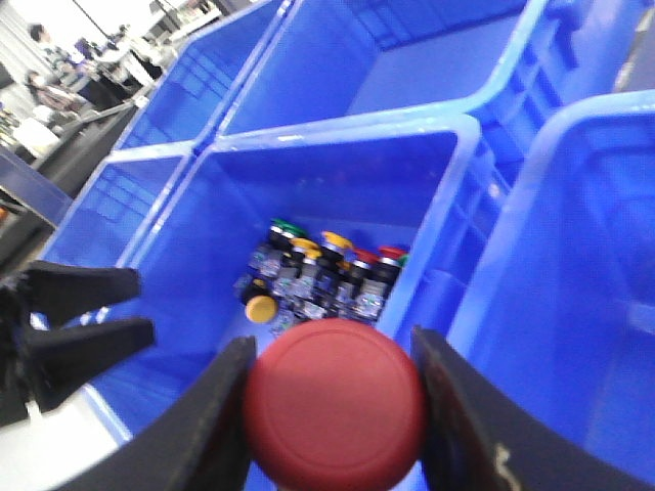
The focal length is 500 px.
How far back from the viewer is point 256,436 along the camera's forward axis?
0.315 feet

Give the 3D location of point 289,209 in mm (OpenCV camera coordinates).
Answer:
(-50, -34, 702)

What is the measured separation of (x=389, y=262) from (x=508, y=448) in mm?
451

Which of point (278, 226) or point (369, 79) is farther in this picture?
point (369, 79)

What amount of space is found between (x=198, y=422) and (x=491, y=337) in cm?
21.8

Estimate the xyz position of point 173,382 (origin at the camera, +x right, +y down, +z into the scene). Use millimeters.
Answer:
(-194, 190, 650)

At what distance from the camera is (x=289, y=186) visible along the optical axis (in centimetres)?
62.3

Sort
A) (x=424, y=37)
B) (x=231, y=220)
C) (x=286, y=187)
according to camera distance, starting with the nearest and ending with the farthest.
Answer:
(x=286, y=187), (x=231, y=220), (x=424, y=37)

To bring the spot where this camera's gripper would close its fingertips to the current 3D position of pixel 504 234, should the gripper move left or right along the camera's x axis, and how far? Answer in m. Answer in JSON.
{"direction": "right", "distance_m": 0.097}

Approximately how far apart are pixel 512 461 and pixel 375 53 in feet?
2.694

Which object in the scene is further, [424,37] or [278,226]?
[424,37]

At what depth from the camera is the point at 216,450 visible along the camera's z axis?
0.254ft

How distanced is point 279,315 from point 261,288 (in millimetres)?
47

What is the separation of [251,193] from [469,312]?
1.531 feet

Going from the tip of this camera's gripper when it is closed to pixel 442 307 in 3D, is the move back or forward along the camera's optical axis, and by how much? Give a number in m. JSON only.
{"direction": "forward", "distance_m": 0.198}

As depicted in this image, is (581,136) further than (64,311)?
No

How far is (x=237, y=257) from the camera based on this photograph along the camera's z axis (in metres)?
0.695

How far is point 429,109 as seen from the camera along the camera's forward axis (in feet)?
1.272

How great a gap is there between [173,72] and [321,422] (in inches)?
44.08

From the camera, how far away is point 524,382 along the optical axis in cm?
28.8

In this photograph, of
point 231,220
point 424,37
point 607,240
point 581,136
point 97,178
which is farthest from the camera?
point 97,178

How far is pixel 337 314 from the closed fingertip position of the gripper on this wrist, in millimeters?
424

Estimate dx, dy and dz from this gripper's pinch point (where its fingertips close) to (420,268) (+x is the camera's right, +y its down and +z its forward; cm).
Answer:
(5.5, -1.1, 19.0)

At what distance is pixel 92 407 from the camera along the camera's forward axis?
1.631 ft

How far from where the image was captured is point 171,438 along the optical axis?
7.4cm

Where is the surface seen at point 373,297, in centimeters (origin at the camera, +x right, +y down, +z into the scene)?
(4.9, 6.5, 51.3)

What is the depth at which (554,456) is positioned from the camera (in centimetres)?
6.7
